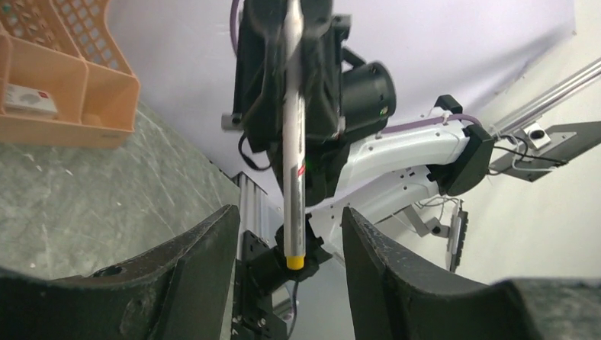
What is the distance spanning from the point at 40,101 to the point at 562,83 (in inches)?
38.85

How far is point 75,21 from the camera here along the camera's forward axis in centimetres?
49.8

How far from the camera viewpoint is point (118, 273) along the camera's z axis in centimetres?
7.1

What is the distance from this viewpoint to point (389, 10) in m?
0.645

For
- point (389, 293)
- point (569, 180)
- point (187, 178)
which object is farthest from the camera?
point (569, 180)

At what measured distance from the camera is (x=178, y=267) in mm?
77

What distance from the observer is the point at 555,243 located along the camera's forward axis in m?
1.416

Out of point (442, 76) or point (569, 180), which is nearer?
point (442, 76)

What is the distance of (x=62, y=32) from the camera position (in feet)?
1.307

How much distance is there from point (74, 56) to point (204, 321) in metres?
0.426

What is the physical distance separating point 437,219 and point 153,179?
74.3cm

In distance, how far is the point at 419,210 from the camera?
92.6cm

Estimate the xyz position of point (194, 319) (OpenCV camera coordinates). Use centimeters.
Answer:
(-2.7, 3.8, 8.3)

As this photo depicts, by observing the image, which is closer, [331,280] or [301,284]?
[301,284]

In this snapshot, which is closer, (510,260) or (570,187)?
(570,187)

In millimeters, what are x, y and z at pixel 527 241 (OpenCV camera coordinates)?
(979, 308, 1394)

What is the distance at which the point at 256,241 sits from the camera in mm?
636

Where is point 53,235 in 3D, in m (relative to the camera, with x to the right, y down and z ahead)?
(-0.250, 0.066, 0.331)

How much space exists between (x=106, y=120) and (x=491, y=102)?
0.884m

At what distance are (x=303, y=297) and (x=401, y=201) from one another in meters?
0.332

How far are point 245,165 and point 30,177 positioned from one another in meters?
0.465

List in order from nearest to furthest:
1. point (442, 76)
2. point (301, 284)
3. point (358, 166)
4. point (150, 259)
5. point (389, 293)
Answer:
point (389, 293)
point (150, 259)
point (358, 166)
point (301, 284)
point (442, 76)

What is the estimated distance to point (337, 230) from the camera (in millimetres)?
506
